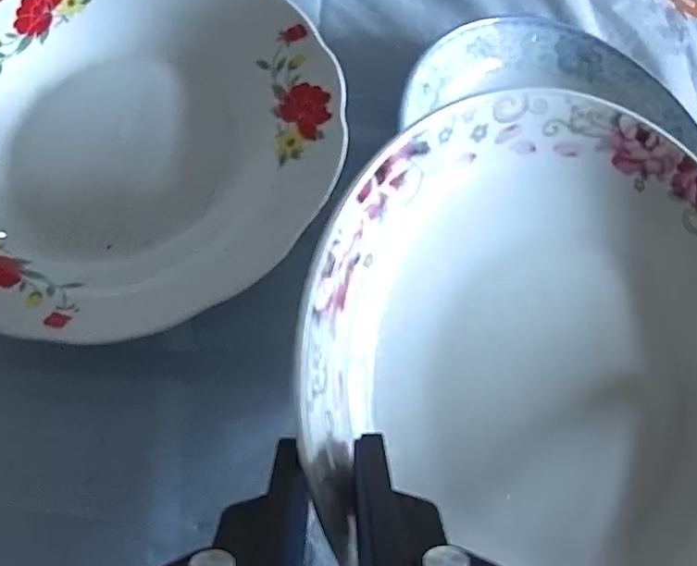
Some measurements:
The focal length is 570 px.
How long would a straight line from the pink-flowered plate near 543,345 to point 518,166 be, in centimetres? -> 6 cm
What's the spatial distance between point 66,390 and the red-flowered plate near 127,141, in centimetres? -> 10 cm
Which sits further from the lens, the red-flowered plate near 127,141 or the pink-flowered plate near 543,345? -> The red-flowered plate
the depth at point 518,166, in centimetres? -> 17 cm
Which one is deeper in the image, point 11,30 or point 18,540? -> Point 11,30
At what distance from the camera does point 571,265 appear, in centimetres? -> 17 cm
